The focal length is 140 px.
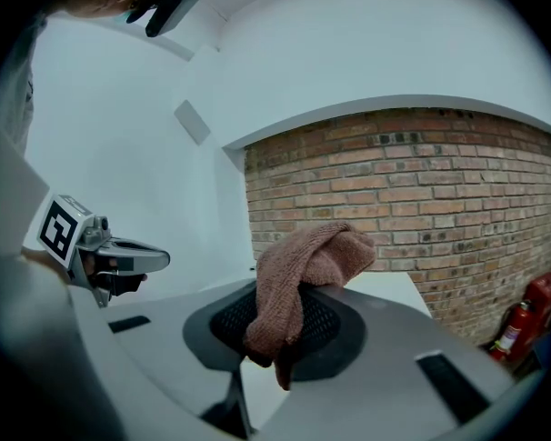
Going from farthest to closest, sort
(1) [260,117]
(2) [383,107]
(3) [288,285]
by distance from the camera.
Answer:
(1) [260,117] > (2) [383,107] > (3) [288,285]

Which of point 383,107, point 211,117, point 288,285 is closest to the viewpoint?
point 288,285

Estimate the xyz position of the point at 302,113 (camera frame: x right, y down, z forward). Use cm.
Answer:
(10.4, -41.6, 44.4)

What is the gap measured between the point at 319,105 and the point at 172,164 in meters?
0.728

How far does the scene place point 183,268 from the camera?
0.504m

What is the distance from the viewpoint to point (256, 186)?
768mm

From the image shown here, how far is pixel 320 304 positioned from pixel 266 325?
3.2cm

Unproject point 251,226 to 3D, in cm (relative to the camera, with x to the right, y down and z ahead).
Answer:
(-14.5, 3.9, 82.0)

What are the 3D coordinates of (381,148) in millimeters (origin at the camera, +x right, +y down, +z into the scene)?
(442, -295, 445)

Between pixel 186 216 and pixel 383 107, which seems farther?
pixel 186 216

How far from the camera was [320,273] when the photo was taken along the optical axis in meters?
0.083

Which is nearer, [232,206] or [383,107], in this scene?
[383,107]

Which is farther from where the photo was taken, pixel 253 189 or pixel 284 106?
pixel 253 189

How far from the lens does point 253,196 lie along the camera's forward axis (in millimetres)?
788

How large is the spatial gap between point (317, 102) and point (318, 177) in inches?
12.45

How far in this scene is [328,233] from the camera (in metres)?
0.091

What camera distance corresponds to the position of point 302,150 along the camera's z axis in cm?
61.3

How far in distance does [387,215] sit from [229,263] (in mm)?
781

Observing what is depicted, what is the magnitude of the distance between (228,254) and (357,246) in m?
0.701

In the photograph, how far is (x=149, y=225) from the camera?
490 mm

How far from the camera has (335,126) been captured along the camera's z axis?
518 mm

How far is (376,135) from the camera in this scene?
17.44 inches

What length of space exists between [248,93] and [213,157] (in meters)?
0.386
